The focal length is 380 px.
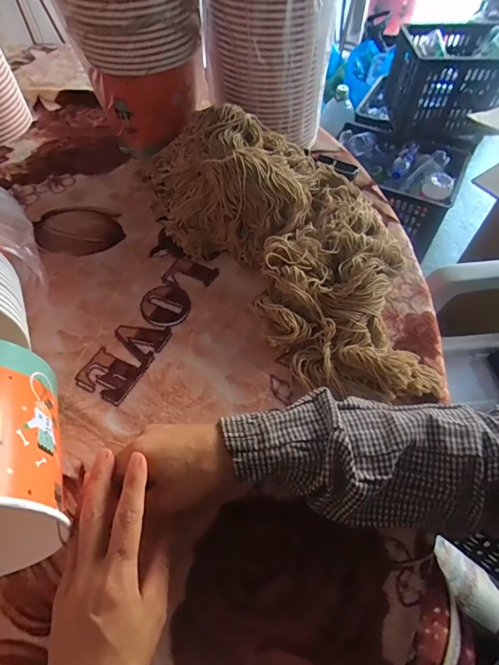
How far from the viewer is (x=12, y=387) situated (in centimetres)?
28.3

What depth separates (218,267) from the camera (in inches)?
19.00

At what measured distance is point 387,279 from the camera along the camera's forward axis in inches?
16.98

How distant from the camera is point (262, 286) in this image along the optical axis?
1.484 ft

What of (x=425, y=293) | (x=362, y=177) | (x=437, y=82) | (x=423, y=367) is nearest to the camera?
(x=423, y=367)

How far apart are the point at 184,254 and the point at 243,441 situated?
27.9cm

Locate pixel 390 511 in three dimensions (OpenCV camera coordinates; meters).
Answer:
(0.110, 0.140, 0.300)

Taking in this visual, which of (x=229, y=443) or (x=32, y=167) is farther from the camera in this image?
(x=32, y=167)

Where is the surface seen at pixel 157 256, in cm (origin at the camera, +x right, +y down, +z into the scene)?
(-11.9, -9.8, 49.5)

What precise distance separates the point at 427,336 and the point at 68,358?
398 millimetres

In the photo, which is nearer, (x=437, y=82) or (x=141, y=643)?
(x=141, y=643)

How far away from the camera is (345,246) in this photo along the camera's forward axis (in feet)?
1.464

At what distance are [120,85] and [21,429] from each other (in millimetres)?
469

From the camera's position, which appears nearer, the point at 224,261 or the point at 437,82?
the point at 224,261

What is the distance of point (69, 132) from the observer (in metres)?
0.643

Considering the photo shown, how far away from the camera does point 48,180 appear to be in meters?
0.582

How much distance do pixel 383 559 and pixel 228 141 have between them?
1.463 ft

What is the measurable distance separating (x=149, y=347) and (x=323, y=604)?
0.286m

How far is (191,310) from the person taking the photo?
451 millimetres

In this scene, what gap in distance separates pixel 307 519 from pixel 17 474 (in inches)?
8.75

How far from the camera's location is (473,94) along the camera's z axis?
49.69 inches

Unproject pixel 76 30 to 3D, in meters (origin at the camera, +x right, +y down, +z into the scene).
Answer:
(-0.210, -0.367, 0.466)

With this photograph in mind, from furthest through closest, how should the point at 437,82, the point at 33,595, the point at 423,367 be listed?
the point at 437,82
the point at 423,367
the point at 33,595
